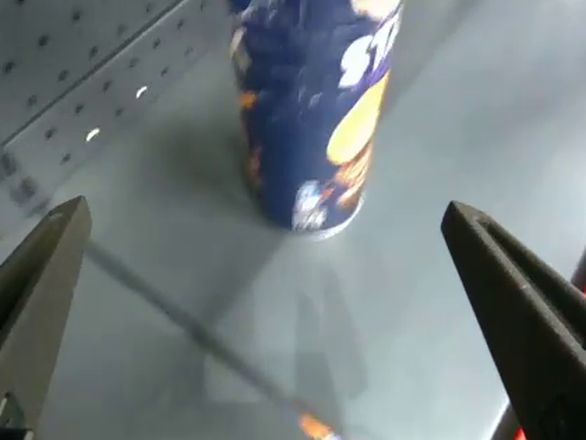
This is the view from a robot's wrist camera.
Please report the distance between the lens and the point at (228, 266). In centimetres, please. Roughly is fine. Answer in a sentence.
From where the picture was taken, the point at (228, 266) is about 27 cm away.
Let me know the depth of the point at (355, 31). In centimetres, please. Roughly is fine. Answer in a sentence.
The depth at the point at (355, 31) is 16 cm.
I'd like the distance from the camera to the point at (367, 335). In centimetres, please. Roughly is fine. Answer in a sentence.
Relative to the camera, the point at (367, 335) sits at a depth of 24 cm.
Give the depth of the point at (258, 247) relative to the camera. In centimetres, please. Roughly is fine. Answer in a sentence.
The camera sees the point at (258, 247) at a depth of 27 cm.
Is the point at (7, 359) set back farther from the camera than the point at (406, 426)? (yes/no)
no
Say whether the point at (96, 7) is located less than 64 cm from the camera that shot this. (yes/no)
yes
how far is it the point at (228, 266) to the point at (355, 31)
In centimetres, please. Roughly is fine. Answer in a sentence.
Measured point to point, the point at (228, 266) and the point at (355, 31) are 15 cm apart.
